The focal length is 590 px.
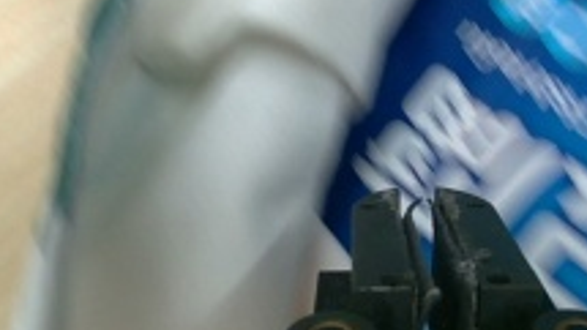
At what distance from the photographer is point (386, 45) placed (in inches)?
6.05

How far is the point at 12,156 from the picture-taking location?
264 mm

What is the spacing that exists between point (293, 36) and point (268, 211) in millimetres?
41

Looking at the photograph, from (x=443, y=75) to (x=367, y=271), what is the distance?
0.08 metres

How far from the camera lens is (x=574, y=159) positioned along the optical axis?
0.13 metres

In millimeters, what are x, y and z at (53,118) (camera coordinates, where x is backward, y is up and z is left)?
(-266, 19, 100)

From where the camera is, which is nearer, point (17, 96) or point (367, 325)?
point (367, 325)

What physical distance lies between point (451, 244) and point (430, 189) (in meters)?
0.05

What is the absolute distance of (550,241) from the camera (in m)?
0.13

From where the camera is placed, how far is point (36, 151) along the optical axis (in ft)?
0.86

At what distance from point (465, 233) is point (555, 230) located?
0.05 m

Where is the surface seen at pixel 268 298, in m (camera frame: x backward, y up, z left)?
(-0.138, -0.031, 0.005)

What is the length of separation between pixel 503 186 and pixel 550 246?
1.7 cm

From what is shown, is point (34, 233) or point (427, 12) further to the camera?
point (34, 233)

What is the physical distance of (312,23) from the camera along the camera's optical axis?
130 millimetres

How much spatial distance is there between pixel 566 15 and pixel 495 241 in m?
0.08

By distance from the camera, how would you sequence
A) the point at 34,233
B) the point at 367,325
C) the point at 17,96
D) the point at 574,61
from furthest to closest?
the point at 17,96 → the point at 34,233 → the point at 574,61 → the point at 367,325

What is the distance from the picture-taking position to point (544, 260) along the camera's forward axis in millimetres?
128

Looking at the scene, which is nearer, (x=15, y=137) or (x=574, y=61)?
(x=574, y=61)

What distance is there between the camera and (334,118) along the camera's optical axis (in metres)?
0.15

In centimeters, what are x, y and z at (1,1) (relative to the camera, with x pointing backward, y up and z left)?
(-29.7, 7.5, 13.3)

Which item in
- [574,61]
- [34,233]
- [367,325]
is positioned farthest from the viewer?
[34,233]

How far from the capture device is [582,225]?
12.7 cm
